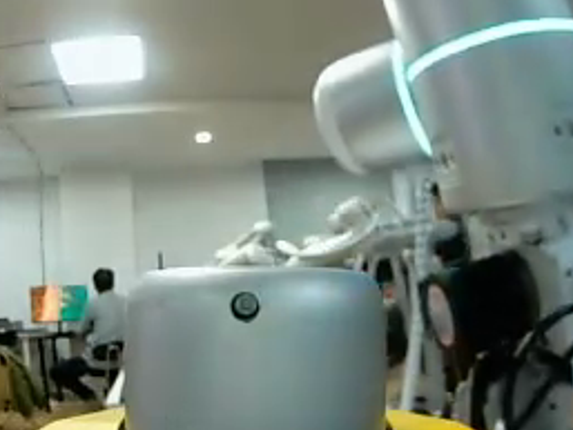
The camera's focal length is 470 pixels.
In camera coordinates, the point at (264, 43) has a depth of 3084 mm.
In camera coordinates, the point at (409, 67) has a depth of 221 mm.
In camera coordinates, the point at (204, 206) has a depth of 4971 mm.
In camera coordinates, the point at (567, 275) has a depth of 181 mm.
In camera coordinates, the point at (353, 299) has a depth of 80 mm.
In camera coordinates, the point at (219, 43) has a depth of 3009 mm.
